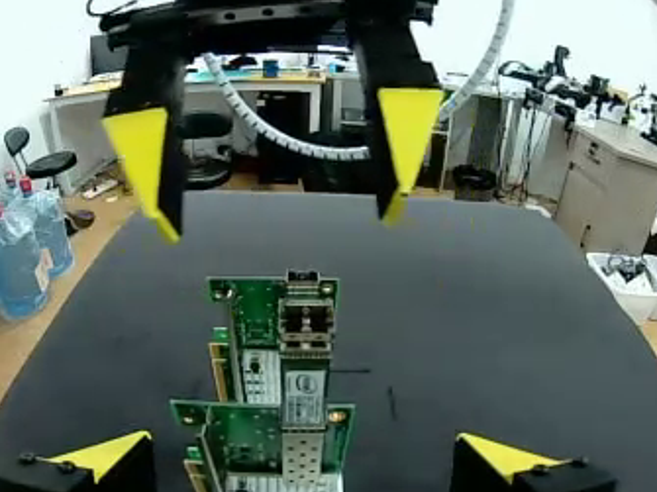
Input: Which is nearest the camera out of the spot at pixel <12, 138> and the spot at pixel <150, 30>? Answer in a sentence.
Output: The spot at pixel <12, 138> and the spot at pixel <150, 30> differ in depth, and the closer of them is the spot at pixel <150, 30>.
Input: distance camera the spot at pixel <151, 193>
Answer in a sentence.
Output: The spot at pixel <151, 193> is at a depth of 0.133 m.
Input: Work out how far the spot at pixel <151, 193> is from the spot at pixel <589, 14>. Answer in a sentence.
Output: The vector from the spot at pixel <151, 193> to the spot at pixel <589, 14> has a length of 3.345 m.
